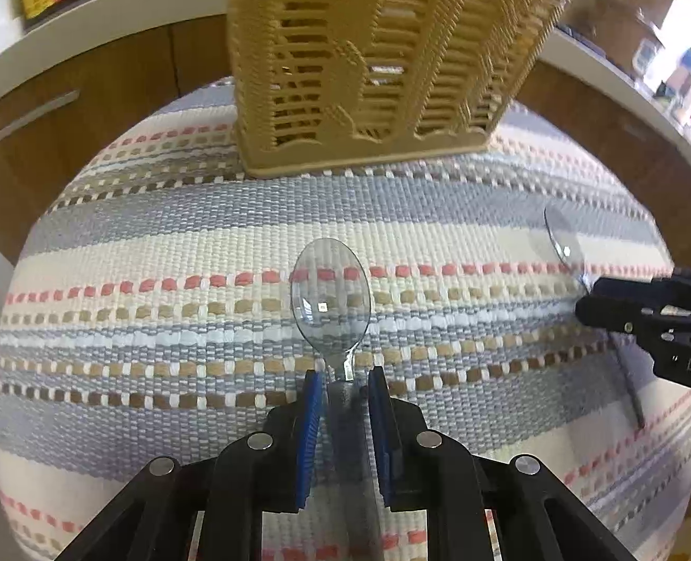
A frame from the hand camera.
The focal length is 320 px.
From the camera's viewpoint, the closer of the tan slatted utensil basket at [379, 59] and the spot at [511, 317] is the tan slatted utensil basket at [379, 59].
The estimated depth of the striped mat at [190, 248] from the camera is 0.15 m.
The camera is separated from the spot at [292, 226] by 0.16 m.
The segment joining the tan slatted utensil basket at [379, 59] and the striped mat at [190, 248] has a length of 0.13 m.
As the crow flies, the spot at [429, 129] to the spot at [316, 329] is 0.14 m.
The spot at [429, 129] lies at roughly 0.18 m from the camera.
